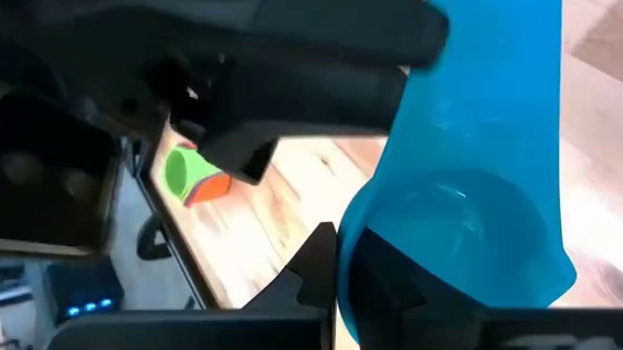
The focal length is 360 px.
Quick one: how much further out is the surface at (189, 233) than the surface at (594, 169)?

By about 14.2 in.

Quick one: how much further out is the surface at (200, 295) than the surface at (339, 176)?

By about 6.8 in.

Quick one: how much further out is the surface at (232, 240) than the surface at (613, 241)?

By about 11.2 in.

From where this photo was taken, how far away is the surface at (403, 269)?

Depth: 2.9 in.

